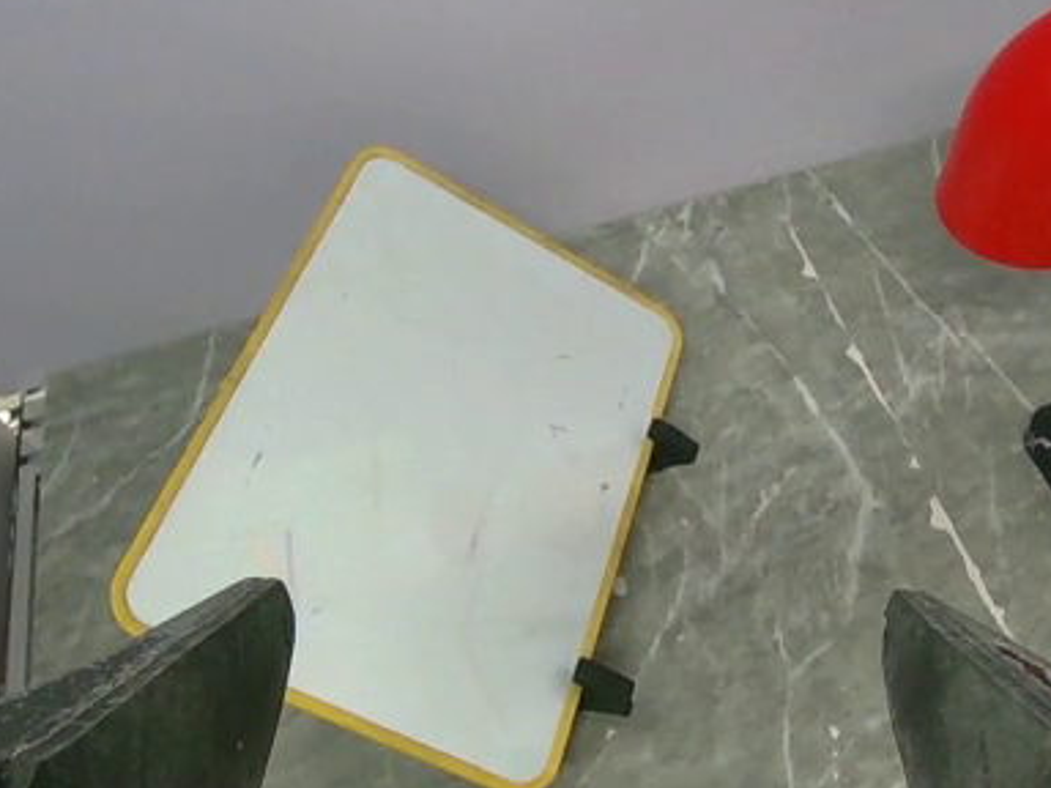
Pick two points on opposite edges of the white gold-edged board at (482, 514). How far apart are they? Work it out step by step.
Real size ~ 21.7 cm
Edge pixels: (231, 373), (619, 592)
Size in pixels = sqrt((619 - 231)**2 + (592 - 373)**2) = 446 px
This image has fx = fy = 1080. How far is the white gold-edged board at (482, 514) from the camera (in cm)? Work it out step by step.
Depth = focal length * real size / size in pixels = 1080 * 21.7 / 446 = 52.5 cm
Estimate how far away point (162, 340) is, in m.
0.715
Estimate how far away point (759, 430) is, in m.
0.620
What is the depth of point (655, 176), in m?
0.710
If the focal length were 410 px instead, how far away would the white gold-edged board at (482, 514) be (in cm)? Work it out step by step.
Depth = focal length * real size / size in pixels = 410 * 21.7 / 446 = 19.9 cm
